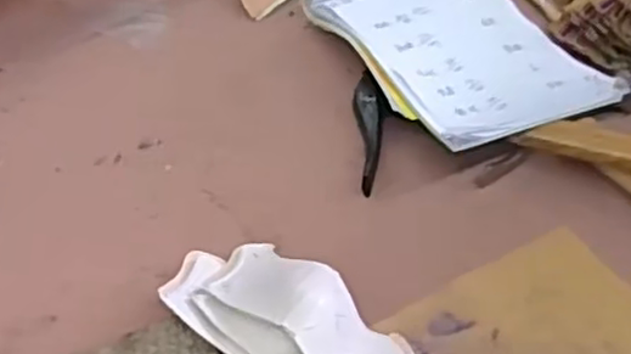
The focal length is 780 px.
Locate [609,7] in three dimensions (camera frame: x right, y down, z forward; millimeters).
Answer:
(212, -125, 608)

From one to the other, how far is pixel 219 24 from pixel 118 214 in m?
0.202

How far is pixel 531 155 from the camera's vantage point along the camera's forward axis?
0.564 meters

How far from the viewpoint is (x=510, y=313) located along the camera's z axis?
1.627 ft

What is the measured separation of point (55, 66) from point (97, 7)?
2.96 inches

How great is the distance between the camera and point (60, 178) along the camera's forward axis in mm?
539

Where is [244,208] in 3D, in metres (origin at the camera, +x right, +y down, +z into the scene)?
(-0.048, 0.021, 0.526)

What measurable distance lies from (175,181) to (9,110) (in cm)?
15.5

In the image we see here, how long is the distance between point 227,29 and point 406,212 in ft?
0.723

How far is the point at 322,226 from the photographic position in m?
0.520

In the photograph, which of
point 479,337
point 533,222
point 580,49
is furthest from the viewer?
point 580,49

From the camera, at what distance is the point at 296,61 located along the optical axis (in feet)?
1.989

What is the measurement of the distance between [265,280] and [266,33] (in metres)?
0.247

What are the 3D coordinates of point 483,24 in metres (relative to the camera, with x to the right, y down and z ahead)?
(0.123, -0.115, 0.607)

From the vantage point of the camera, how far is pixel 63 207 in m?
0.519

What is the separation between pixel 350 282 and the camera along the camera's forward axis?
49.2 cm

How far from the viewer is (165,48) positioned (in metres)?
0.618

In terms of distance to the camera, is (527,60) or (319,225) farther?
(527,60)

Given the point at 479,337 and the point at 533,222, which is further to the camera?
the point at 533,222

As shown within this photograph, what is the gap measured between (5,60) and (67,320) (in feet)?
0.822

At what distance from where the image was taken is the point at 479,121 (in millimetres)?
535

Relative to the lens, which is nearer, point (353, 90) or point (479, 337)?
point (479, 337)

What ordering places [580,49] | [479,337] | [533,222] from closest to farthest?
[479,337] < [533,222] < [580,49]
